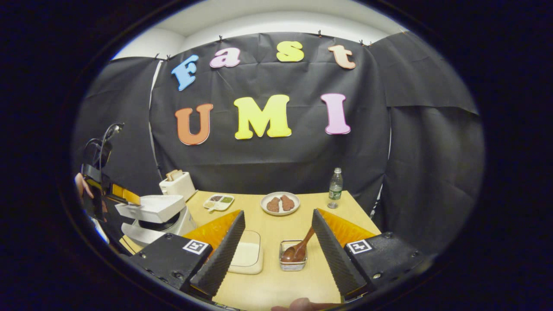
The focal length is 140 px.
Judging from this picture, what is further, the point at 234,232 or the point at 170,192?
the point at 170,192

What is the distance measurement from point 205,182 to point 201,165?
0.479ft

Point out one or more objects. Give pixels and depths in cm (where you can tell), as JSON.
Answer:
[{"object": "small bottle", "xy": [335, 188], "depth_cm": 57.8}, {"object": "wooden table", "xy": [285, 280]}, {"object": "wooden spoon", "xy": [302, 246], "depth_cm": 28.4}, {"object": "wire chopstick holder", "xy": [293, 261]}, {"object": "cooker", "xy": [155, 214]}]

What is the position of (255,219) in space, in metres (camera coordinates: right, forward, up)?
(-0.103, 0.572, -0.317)

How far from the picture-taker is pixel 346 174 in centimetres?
87.0

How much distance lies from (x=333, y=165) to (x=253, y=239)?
0.695 meters

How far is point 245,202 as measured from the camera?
726 millimetres

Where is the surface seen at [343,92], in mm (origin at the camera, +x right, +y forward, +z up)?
(447, 770, 509)

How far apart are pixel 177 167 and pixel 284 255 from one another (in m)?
1.009

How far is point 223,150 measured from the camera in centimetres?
87.0

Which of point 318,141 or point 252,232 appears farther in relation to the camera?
point 318,141

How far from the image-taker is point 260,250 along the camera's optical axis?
0.367m

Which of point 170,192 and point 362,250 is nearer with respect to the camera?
point 362,250

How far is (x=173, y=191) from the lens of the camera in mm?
590

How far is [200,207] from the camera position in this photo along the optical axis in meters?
0.654

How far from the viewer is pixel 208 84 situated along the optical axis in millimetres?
774

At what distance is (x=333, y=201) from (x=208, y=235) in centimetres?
62.1

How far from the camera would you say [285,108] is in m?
0.832
